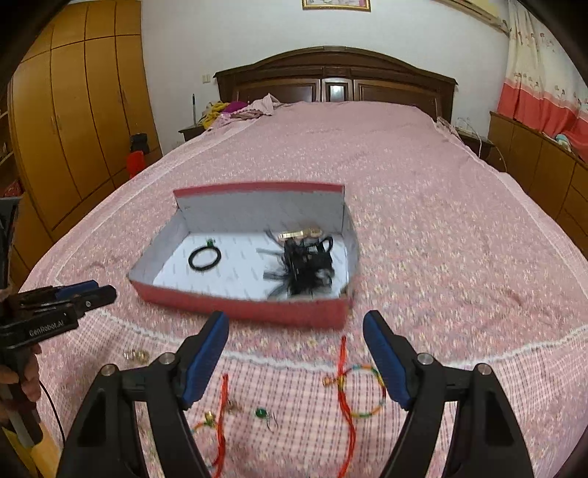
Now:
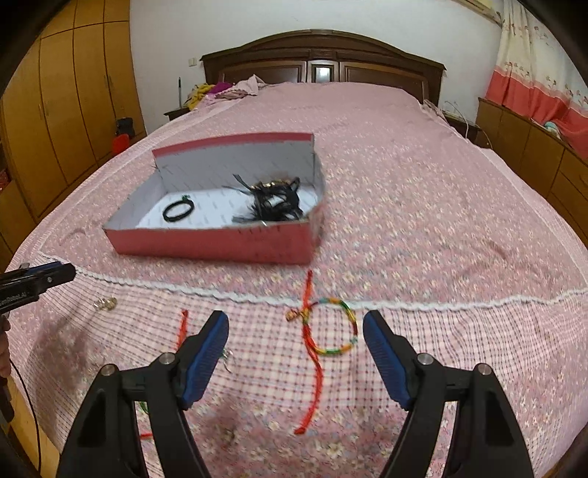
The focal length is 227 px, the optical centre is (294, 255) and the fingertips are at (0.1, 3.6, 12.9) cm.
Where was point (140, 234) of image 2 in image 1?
[170, 293]
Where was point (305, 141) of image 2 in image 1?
[336, 192]
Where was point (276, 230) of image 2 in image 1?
[314, 304]
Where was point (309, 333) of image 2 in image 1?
[344, 398]
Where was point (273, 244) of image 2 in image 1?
[310, 313]
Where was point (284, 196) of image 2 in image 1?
[317, 254]
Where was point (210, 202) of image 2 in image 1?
[237, 250]
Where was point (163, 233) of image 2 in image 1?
[196, 297]
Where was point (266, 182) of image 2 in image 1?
[297, 235]
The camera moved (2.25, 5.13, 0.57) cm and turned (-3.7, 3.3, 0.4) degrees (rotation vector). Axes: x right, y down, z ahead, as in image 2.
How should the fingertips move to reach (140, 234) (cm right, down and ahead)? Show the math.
In image 1: (170, 293)
Lens distortion: too large to triangulate
Depth: about 20.6 cm
Right of the camera: about -16.9 cm
Down from the camera: about -2.3 cm
Offset = (right, down, depth) - fingertips = (-16.9, -2.3, 20.6) - (0.1, 3.6, 12.9) = (-17.0, -5.9, 7.7) cm
Would closing now pinch that exact spot? no
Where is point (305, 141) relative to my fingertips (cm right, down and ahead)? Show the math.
In image 1: (336, 192)
Lens distortion: too large to triangulate
Depth: about 27.4 cm
Right of the camera: about 1.5 cm
Down from the camera: about -15.2 cm
Offset = (right, down, depth) - fingertips = (1.5, -15.2, 27.4) - (0.1, 3.6, 12.9) = (1.4, -18.8, 14.5) cm
Would closing now pinch that exact spot? no
